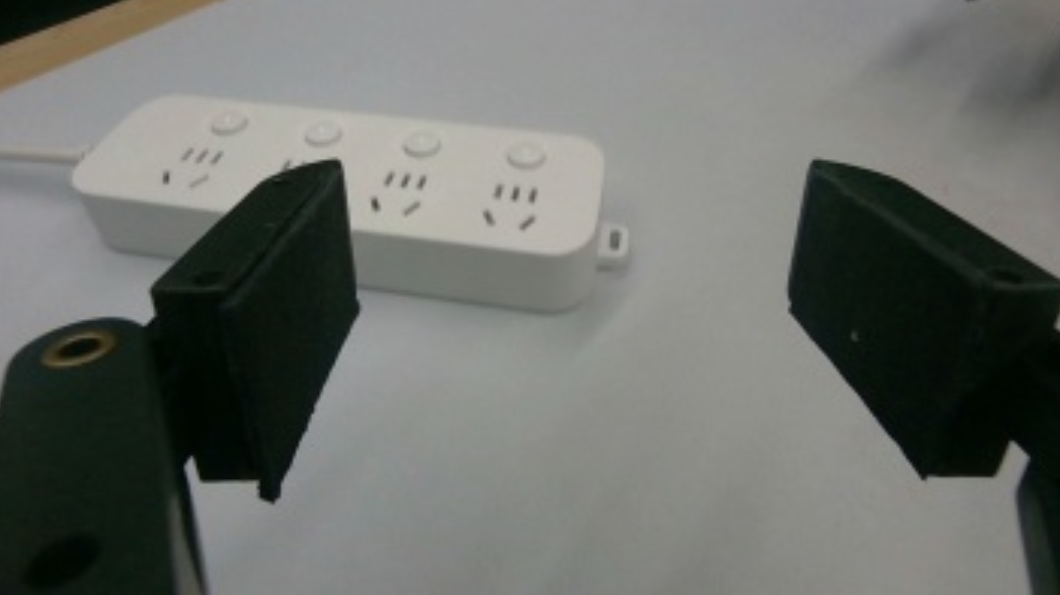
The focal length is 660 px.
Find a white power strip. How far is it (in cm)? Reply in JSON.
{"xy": [472, 197], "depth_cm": 24.2}
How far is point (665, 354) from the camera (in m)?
0.23
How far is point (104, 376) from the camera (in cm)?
6.6
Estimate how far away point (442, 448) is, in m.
0.21
